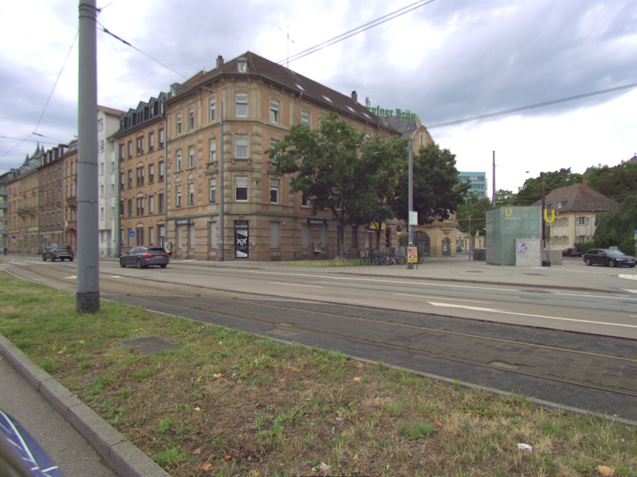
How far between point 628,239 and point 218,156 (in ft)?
182

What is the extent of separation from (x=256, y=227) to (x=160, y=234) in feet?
46.4

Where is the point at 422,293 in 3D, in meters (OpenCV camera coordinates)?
(3.41, 1.74, 12.89)

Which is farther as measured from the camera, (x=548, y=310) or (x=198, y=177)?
(x=198, y=177)

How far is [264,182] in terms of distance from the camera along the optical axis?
3445cm

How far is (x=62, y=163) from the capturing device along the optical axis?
208ft

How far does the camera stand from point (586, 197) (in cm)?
6892

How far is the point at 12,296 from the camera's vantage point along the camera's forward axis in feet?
35.9

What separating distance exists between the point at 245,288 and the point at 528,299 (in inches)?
365

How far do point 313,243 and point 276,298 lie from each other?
27408 millimetres

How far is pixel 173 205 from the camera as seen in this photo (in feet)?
130

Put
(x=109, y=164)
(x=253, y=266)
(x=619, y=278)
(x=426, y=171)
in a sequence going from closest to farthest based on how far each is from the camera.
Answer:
(x=619, y=278) → (x=253, y=266) → (x=426, y=171) → (x=109, y=164)

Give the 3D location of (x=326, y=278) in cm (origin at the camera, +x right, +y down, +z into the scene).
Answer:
(40, 189, 1931)

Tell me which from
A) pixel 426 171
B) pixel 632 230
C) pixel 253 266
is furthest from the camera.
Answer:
pixel 632 230

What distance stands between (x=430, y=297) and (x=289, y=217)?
25646 millimetres

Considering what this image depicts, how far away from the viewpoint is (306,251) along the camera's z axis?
38524 mm

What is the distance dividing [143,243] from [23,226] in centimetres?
5115

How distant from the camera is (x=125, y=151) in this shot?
156 ft

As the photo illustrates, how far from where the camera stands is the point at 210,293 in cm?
1254

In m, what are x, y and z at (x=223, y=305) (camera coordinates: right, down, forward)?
(-2.39, 1.64, 10.09)

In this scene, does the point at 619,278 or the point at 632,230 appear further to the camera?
the point at 632,230

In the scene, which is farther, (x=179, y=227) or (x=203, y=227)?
(x=179, y=227)

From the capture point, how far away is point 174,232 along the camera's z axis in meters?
39.8
